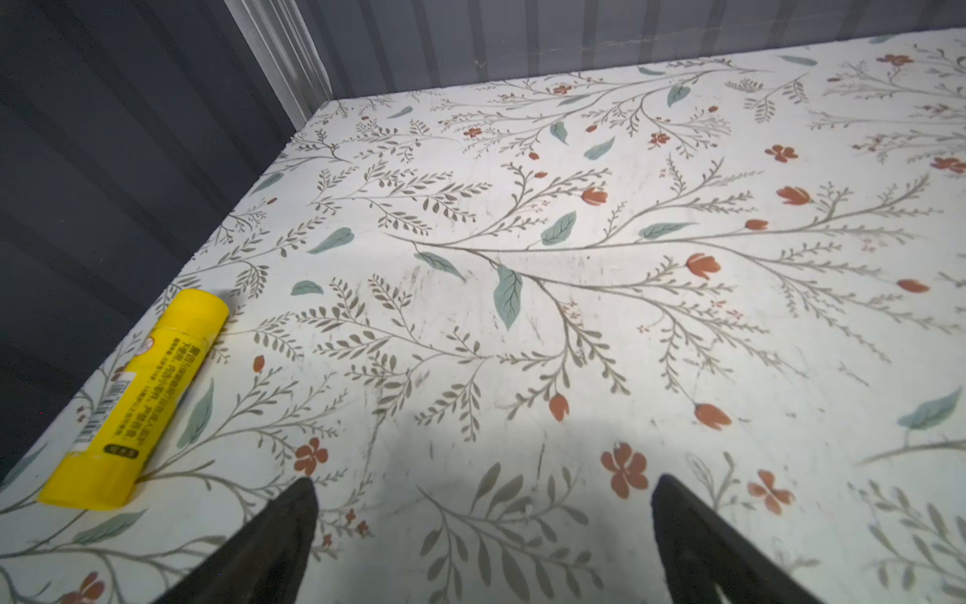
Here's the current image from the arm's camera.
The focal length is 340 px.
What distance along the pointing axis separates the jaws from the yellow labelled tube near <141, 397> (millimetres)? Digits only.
59
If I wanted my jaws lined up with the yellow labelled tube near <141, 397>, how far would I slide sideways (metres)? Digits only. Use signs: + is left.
0.153
